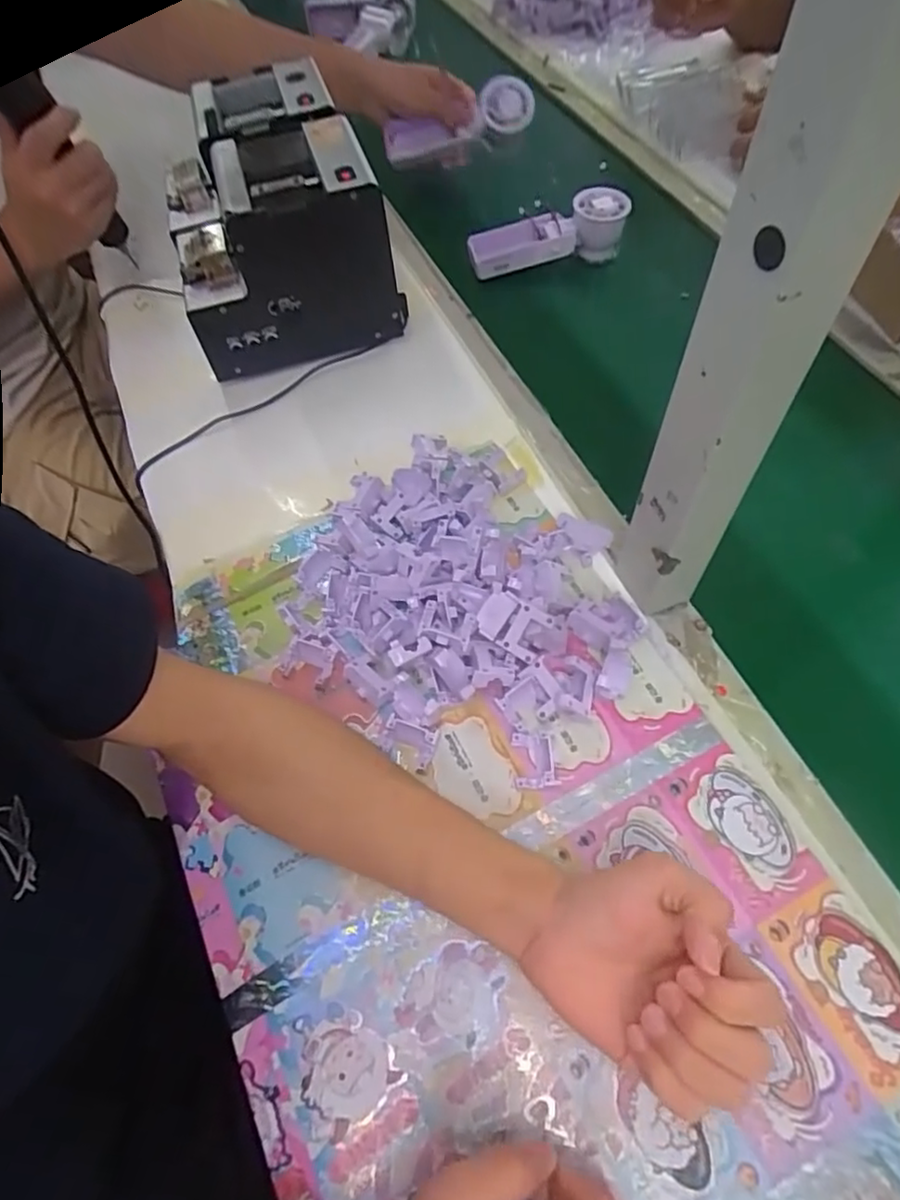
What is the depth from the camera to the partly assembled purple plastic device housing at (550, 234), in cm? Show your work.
Edges: (467, 242), (631, 213)
Real span parallel to the image plane ≈ 19.0 cm
Apparent span = √((631 − 467)² + (242 − 213)²) = 167 px
Focal length ≈ 650 px
Depth = focal length × real span ÷ apparent span = 650 × 19.0 ÷ 167 = 74.0 cm
